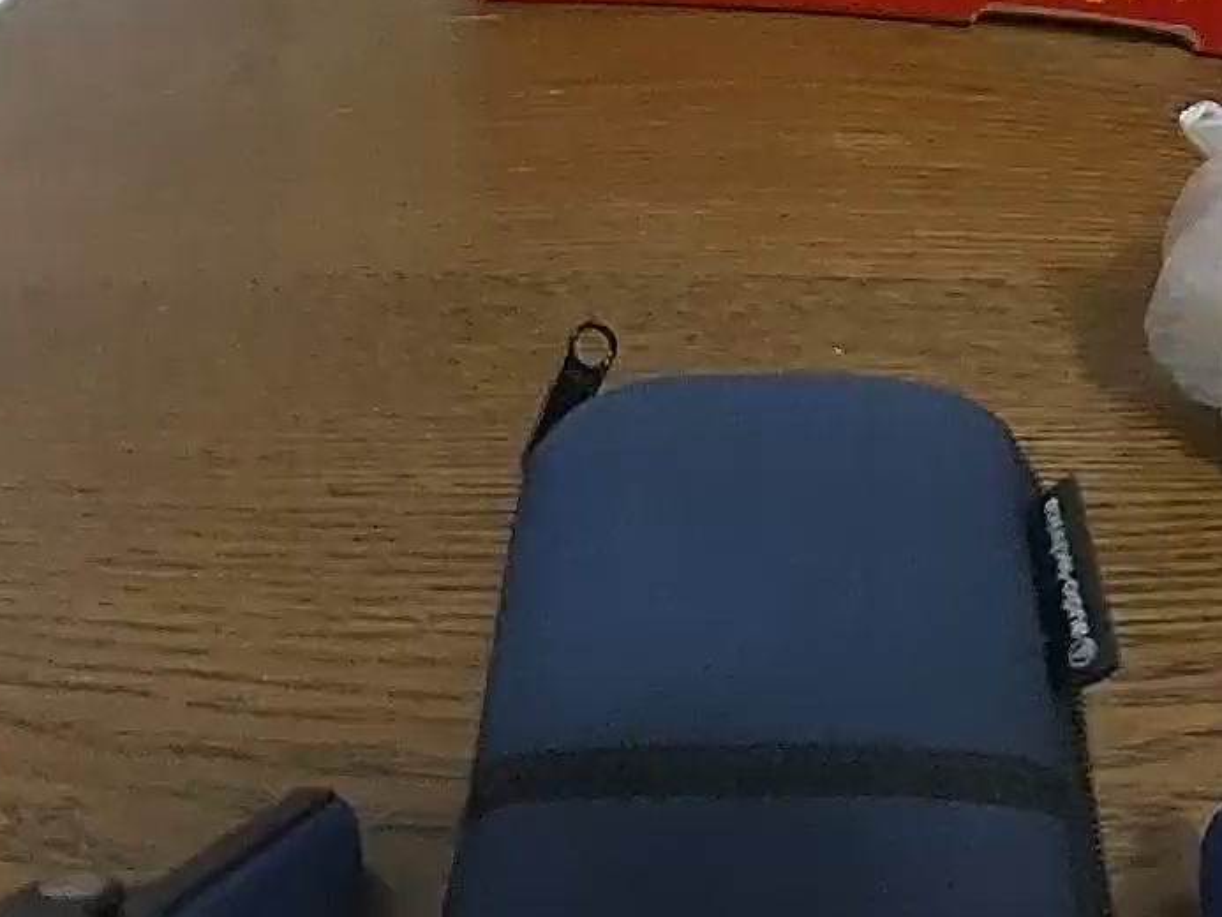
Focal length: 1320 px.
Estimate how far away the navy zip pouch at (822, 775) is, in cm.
14.3
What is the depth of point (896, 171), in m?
0.27
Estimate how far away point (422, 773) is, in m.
0.16
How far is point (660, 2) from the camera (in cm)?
32.3
